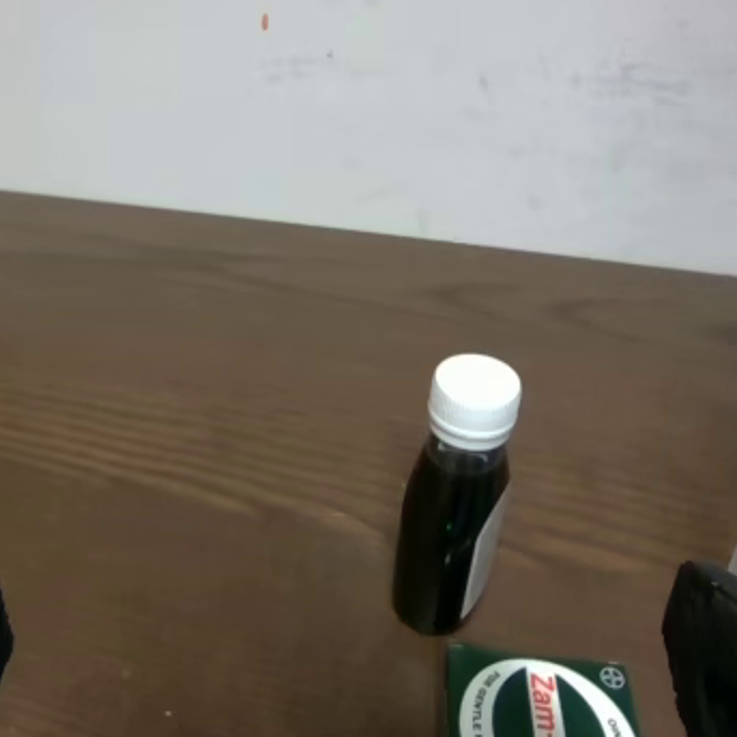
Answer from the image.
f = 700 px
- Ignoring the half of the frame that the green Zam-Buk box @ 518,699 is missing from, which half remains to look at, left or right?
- Right
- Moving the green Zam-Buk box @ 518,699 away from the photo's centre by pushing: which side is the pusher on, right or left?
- Left
